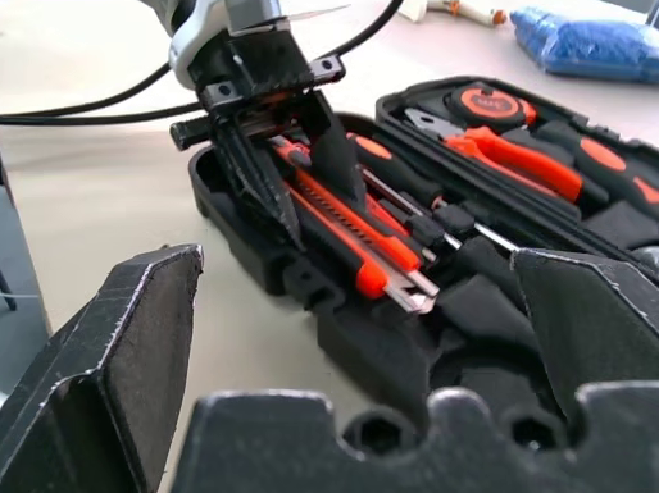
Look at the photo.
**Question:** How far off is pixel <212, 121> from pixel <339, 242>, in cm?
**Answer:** 8.5 cm

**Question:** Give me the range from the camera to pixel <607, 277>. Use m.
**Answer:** 0.074 m

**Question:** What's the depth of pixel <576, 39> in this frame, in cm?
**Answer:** 52.1 cm

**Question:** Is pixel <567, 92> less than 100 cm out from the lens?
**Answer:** Yes

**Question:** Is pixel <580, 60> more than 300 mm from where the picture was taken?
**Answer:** Yes

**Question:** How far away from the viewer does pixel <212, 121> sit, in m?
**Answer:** 0.242 m

